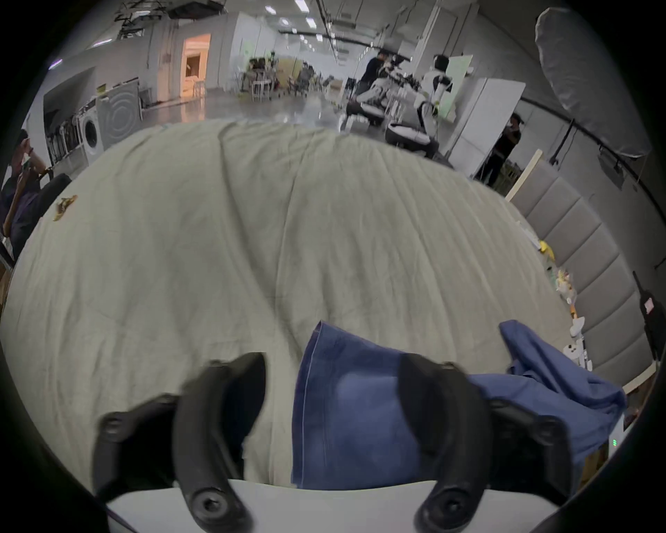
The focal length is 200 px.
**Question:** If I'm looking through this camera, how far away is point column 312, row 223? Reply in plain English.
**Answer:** Looks like 27.0 cm.

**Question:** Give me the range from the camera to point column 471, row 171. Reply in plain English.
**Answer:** Roughly 201.1 cm from the viewpoint.

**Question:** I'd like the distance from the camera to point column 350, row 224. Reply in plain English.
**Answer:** Estimated at 28.7 cm.

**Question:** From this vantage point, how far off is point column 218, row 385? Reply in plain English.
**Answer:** 6.0 cm.

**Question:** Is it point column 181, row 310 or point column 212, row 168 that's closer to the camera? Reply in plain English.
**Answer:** That would be point column 181, row 310.

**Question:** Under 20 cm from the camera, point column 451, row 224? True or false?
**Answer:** false

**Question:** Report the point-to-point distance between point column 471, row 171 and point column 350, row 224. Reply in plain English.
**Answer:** About 277.9 cm, straight-line.

